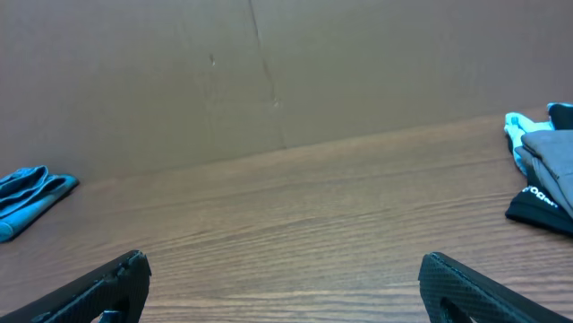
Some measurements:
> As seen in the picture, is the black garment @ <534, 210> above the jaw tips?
yes
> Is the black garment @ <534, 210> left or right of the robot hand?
right
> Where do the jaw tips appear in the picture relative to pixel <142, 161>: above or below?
below
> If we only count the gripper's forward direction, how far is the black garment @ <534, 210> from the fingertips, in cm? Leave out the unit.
18.1
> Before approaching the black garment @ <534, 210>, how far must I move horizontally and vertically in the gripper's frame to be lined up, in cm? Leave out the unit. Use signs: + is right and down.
[25.9, 10.0]
